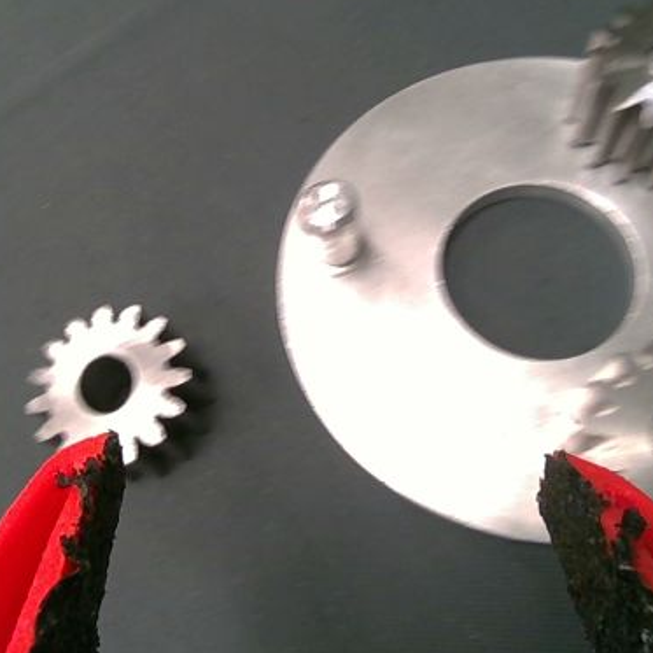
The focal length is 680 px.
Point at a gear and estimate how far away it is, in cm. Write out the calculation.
Pixel: (125, 340)
Edges: (50, 363), (177, 396)
Size in pixels = √((177 - 50)² + (396 - 363)²) = 131 px
Actual size ≈ 3.4 cm
Distance = focal length · actual size / size in pixels = 680 · 3.4 / 131 = 17.6 cm
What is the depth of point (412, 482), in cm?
16.5
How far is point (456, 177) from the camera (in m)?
0.190
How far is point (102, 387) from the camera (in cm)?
17.4
